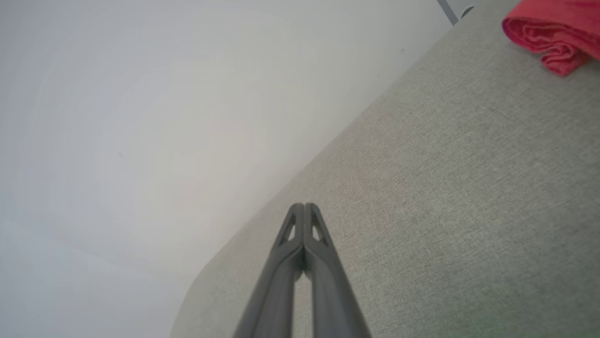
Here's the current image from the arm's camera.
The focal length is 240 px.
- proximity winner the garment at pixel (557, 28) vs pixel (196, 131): garment at pixel (557, 28)
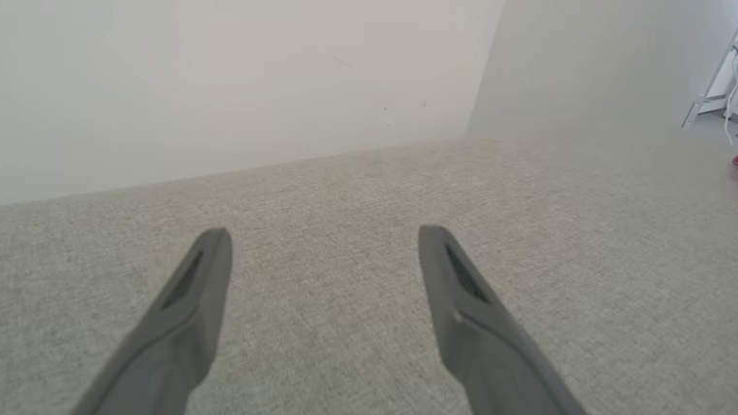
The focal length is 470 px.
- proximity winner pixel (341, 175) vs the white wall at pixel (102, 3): pixel (341, 175)
